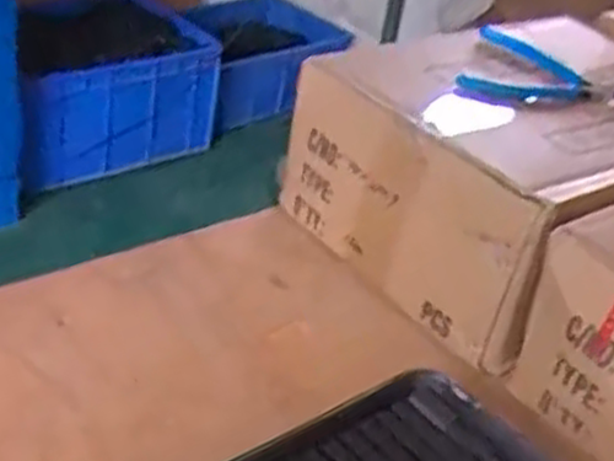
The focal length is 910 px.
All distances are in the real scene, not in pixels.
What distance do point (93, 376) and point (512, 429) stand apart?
26.8 centimetres

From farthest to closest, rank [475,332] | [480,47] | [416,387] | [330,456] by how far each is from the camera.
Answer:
[480,47], [475,332], [416,387], [330,456]

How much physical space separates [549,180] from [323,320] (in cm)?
18.7

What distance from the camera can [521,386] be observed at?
0.61 m

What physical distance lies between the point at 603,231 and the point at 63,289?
373mm

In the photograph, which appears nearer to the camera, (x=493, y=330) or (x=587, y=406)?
(x=587, y=406)

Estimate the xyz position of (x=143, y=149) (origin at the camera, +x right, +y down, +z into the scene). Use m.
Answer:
(-0.402, -0.198, 2.244)

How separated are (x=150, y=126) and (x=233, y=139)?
13.66 inches

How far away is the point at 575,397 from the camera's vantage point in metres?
0.57

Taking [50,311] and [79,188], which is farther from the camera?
[79,188]

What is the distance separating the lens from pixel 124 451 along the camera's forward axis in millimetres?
535

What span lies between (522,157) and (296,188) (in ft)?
0.62

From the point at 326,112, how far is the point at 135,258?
184 mm

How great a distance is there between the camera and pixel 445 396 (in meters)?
0.58

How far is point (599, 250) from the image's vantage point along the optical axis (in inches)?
21.92

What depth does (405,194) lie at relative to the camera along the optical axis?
0.67 meters

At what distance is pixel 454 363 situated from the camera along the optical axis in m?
0.64

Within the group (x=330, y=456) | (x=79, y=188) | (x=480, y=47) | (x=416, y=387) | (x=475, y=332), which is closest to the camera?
(x=330, y=456)

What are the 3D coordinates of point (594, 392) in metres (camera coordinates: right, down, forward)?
(0.177, 0.100, 0.562)

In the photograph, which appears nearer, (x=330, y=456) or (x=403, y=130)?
(x=330, y=456)

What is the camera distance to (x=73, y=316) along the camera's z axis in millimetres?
634

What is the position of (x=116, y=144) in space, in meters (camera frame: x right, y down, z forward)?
(-0.453, -0.204, 2.172)

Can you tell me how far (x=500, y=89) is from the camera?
72.5 centimetres
